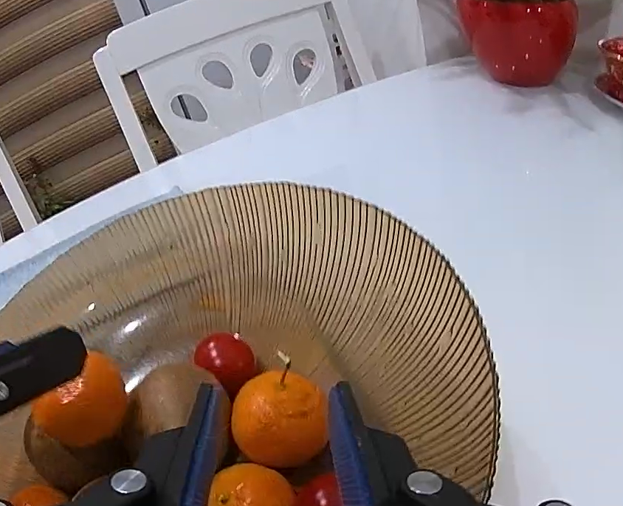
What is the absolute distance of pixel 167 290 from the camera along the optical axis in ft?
0.886

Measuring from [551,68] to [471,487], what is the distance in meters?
0.516

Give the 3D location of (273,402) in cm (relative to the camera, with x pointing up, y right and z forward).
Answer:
(-6.3, -1.5, 18.5)

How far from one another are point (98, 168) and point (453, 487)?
185.1 centimetres

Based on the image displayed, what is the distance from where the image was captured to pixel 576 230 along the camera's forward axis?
299 millimetres

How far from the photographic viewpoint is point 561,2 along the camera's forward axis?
0.406m

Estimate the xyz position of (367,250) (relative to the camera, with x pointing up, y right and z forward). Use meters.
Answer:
(0.001, 0.026, 0.215)

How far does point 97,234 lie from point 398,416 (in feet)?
0.665

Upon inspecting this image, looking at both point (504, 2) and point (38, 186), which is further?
point (38, 186)

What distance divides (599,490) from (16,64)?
1.868m

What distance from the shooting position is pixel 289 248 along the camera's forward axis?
247 mm

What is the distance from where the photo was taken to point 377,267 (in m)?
0.211

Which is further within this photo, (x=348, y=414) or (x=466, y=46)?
(x=466, y=46)

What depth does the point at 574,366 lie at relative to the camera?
0.219 metres

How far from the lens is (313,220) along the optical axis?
237 mm

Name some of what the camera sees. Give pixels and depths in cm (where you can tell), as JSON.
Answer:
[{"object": "short stem", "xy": [287, 365]}, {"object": "red plant pot", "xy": [519, 27], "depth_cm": 43.0}, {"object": "ribbed amber glass bowl", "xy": [415, 315]}]

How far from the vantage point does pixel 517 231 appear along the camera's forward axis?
31.1 centimetres

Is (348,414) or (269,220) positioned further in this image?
(269,220)
